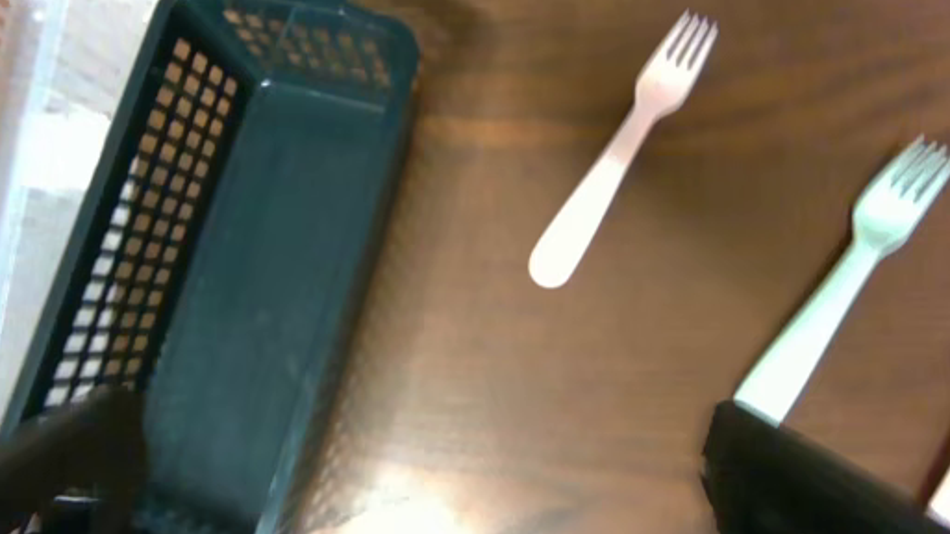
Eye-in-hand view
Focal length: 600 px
Robot: what's my move to the white basket located at 6,0 in my own frame, on all axes, in millimetres? Answer in JSON. Positive means left and up and forward. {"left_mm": 266, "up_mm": 41, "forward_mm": 330}
From the wrist camera view, is the white handle located at 562,247 on the gripper's left side? Answer in JSON. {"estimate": false}
Determine the left-right offset of the fork located at 673,67 from the fingertips. Give it in millimetres. Answer in JSON. Count left as positive. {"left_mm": -133}
Where along the depth axis is the white handle located at 562,247, counting from the camera, in millimetres? Answer in JSON. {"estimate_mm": 312}
